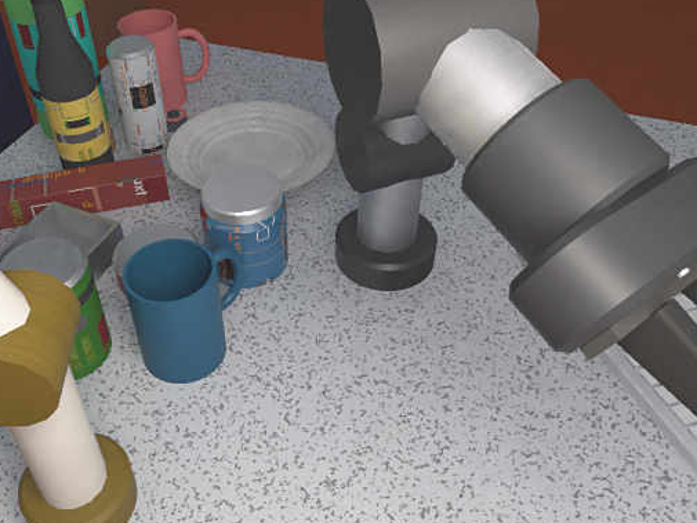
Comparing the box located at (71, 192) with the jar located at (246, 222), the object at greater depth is the box.
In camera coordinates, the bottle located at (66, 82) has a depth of 0.70 metres.
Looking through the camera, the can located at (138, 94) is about 0.78 metres away.
